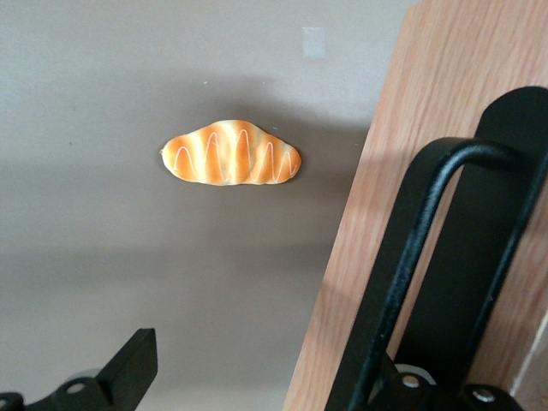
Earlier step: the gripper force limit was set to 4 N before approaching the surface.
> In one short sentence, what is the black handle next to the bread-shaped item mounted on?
The black handle is mounted on a wood-grain panel.
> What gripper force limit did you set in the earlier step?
4 N
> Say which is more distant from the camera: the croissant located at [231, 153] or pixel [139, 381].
the croissant located at [231, 153]
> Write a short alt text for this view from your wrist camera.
Toy bread beside a black handle
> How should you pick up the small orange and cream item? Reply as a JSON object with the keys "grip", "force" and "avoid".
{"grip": "across its narrow middle", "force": "gentle", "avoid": "squeezing it hard or bumping the nearby handle"}
